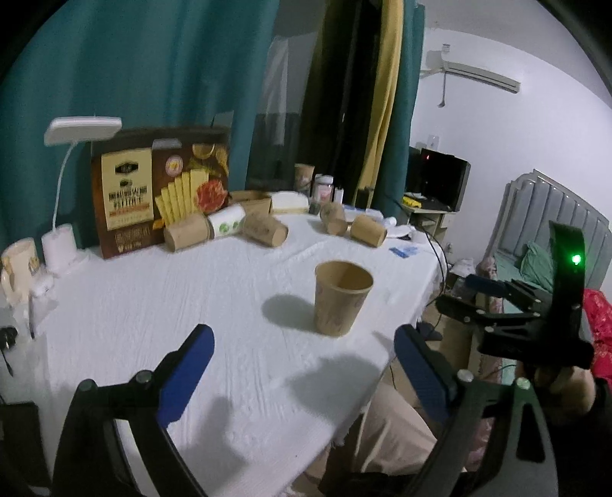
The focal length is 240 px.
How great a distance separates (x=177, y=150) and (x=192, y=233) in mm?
173

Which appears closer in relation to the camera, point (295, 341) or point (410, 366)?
point (410, 366)

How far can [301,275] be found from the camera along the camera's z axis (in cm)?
40.9

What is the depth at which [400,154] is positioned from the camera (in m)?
1.06

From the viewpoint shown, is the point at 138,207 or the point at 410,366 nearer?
the point at 410,366

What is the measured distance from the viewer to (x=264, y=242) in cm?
50.1

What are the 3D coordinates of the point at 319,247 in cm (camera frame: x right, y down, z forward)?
(3.5, -2.9, 51.8)

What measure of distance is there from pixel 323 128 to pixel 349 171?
30.5cm

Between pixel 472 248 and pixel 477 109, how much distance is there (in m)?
1.30

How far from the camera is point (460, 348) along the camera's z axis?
3.874 ft

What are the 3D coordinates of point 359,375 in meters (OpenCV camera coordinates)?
(0.062, 0.128, 0.234)

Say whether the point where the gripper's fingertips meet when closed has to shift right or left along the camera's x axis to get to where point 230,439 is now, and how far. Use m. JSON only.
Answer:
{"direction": "left", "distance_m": 0.062}

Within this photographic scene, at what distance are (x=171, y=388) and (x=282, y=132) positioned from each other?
1484 millimetres

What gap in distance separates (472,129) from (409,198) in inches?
44.09

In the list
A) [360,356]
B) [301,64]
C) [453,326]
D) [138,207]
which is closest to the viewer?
[360,356]

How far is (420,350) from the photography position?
0.281 ft

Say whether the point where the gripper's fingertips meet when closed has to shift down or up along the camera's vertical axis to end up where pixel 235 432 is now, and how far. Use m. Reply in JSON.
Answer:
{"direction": "down", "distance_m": 0.114}

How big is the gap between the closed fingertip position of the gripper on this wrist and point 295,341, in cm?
15.2

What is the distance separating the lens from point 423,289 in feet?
1.37

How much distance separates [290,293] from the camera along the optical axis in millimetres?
356

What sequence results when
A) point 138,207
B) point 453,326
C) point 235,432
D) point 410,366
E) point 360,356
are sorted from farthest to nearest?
1. point 453,326
2. point 138,207
3. point 360,356
4. point 235,432
5. point 410,366

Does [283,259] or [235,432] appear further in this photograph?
[283,259]

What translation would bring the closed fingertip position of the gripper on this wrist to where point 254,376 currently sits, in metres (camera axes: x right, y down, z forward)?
(-0.050, 0.084, 0.085)

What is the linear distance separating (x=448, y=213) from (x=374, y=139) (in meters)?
0.91

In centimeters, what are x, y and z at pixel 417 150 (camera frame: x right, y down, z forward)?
(94.5, -91.2, 162.8)

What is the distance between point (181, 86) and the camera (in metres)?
0.40

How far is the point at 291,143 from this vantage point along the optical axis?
51.25 inches
